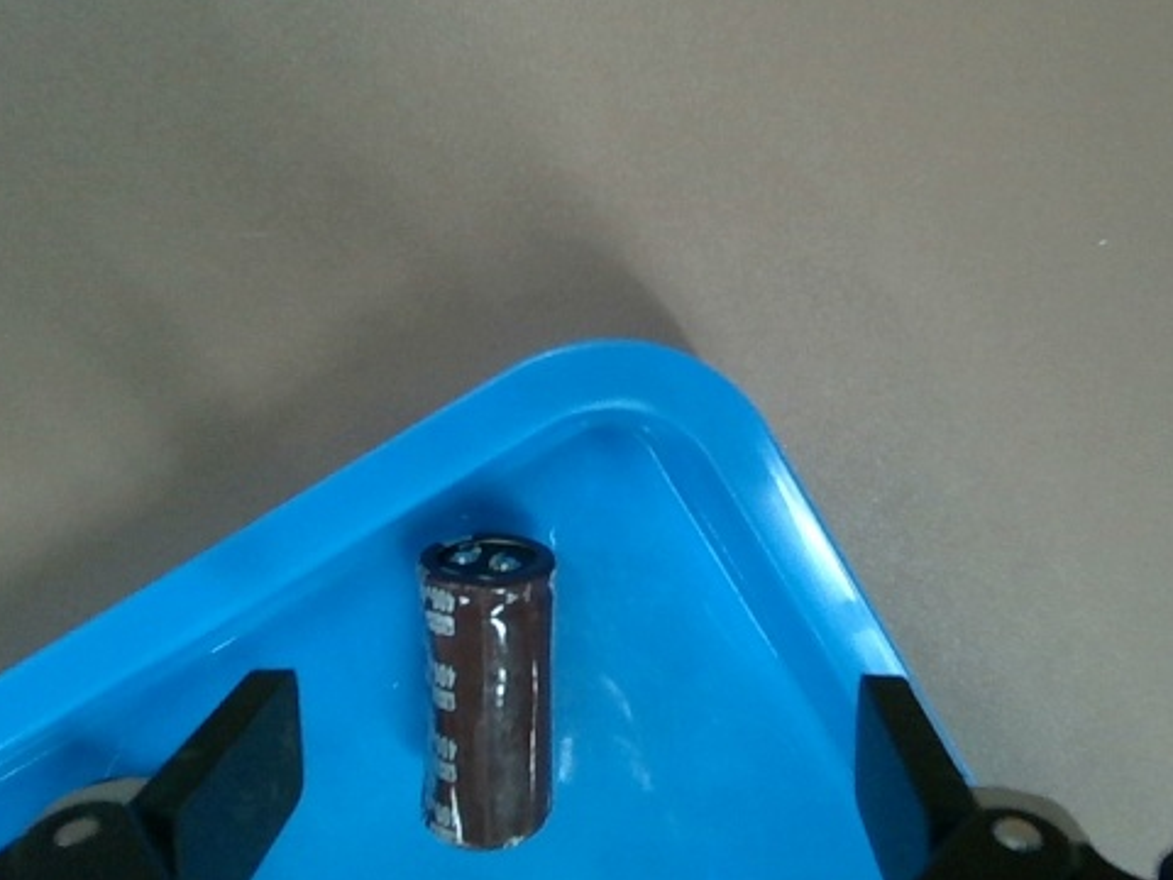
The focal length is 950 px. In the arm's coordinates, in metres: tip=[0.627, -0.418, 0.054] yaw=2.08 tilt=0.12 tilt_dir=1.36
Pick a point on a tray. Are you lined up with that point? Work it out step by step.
Tray: pixel (719, 636)
Going straight down, the gripper lands at: (570, 591)
Offset right in the picture: about 0.035 m
Offset up in the picture: about -0.013 m
Picture right, in the arm's axes = (cos(yaw), sin(yaw)) = (cos(2.08), sin(2.08)) = (-0.487, 0.873)
Picture up, in the arm's axes = (-sin(yaw), cos(yaw)) = (-0.873, -0.487)
Move = offset right * picture right + offset up * picture up = 0.035 * (-0.487, 0.873) + (-0.013) * (-0.873, -0.487) = (-0.006, 0.037) m
Target = tip + move = (0.627, -0.418) + (-0.006, 0.037) = (0.621, -0.381) m
Length of the move = sqrt((-0.006)^2 + 0.037^2) = 0.037 m
Lined up (within 0.02 m)? 0.037 >= 0.02, so no
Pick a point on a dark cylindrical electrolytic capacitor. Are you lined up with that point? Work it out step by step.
Dark cylindrical electrolytic capacitor: pixel (487, 587)
Going straight down, the gripper lands at: (570, 591)
Offset right in the picture: about -0.017 m
Offset up in the picture: about 0.015 m
Picture right, in the arm's axes = (cos(yaw), sin(yaw)) = (cos(2.08), sin(2.08)) = (-0.487, 0.873)
Picture up, in the arm's axes = (-sin(yaw), cos(yaw)) = (-0.873, -0.487)
Move = offset right * picture right + offset up * picture up = -0.017 * (-0.487, 0.873) + 0.015 * (-0.873, -0.487) = (-0.005, -0.022) m
Target = tip + move = (0.627, -0.418) + (-0.005, -0.022) = (0.622, -0.440) m
Length of the move = sqrt((-0.005)^2 + (-0.022)^2) = 0.023 m
Lined up (within 0.02 m)? 0.023 >= 0.02, so no
